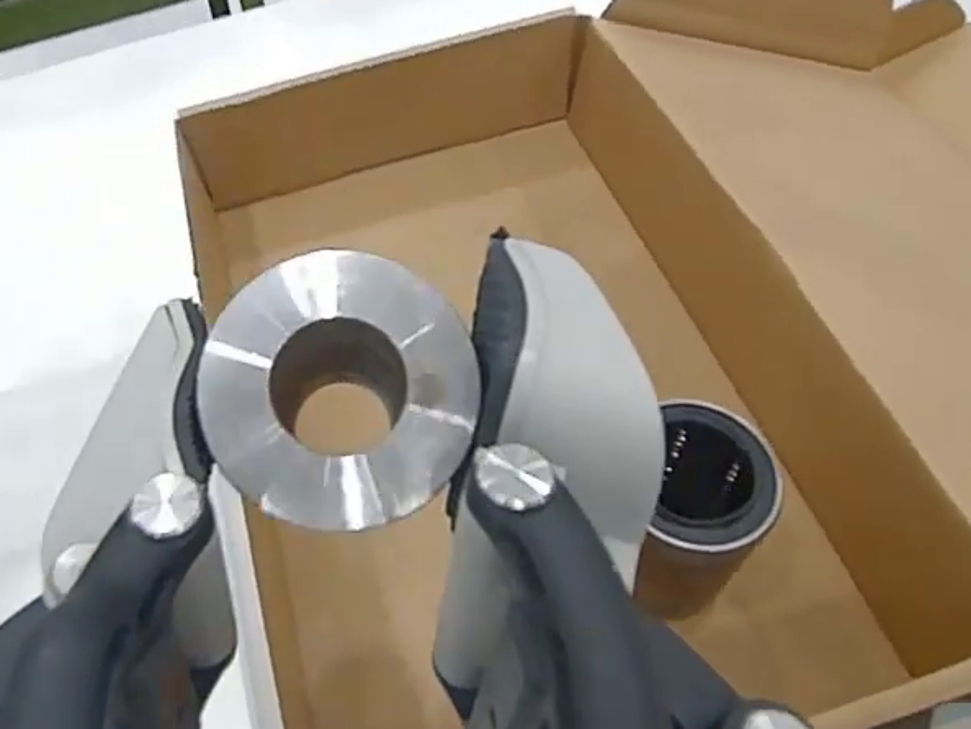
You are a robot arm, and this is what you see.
> From the camera, how far is the shiny silver metal disc at (334, 316) in cm?
Somewhere near 10.7 centimetres.
> Tell me if the shiny silver metal disc at (334, 316) is wider than 6 centimetres. Answer yes or no.
No.
